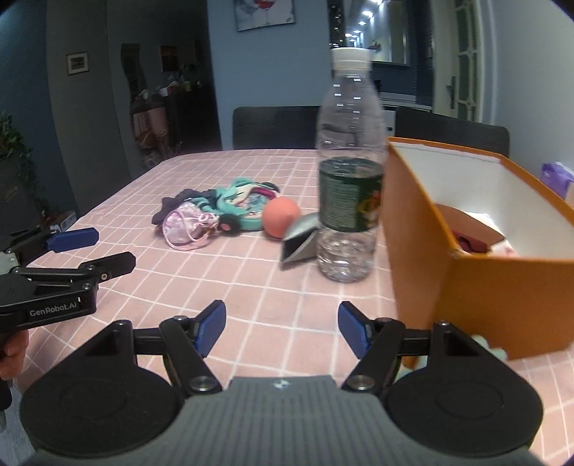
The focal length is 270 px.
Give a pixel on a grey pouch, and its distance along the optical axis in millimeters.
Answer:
(300, 244), 285 millimeters

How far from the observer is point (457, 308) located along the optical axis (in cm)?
13.0

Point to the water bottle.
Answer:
[350,172]

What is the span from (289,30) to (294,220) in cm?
188.5

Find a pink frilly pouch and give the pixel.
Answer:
(187, 224)

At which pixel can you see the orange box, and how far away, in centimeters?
(477, 294), 12.3 centimeters

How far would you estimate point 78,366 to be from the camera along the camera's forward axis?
0.054m

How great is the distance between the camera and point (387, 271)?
0.275 m

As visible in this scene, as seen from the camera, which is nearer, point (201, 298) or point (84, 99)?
point (201, 298)

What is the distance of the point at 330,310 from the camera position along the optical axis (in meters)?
0.239

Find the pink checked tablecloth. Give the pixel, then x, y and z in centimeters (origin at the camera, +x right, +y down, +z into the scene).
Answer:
(251, 272), at (-3.4, 3.3, 29.3)

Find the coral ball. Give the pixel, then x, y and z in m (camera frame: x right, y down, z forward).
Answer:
(281, 217), at (-0.002, -0.030, 0.319)

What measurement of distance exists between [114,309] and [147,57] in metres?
3.372

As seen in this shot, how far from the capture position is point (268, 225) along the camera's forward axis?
1.088 feet

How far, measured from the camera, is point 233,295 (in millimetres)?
265

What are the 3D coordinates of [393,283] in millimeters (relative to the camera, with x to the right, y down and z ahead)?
(113, 42, 257)

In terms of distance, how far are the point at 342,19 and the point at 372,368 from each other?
2376 mm

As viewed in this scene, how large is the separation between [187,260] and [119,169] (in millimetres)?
2640

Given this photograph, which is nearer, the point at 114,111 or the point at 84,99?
the point at 84,99

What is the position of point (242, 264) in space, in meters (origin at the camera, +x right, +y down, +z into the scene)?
(-0.046, 0.025, 0.307)

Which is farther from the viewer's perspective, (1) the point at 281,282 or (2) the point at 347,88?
(1) the point at 281,282

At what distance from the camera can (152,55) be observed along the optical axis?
237.1 centimetres

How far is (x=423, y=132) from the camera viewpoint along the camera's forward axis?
687mm
